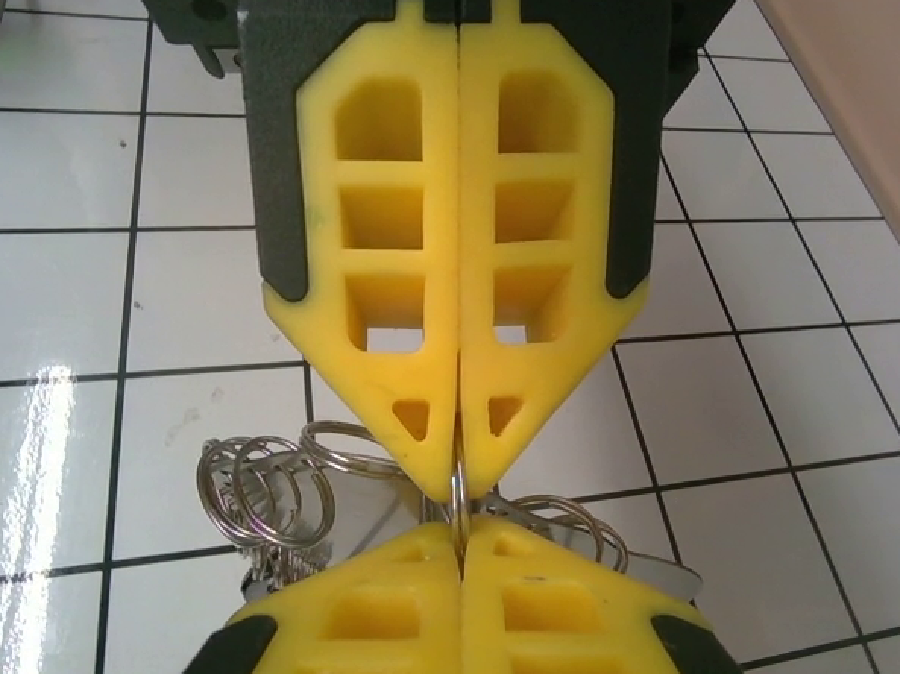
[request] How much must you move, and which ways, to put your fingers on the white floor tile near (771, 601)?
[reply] 18.4 cm right, then 21.8 cm down, then 17.1 cm forward
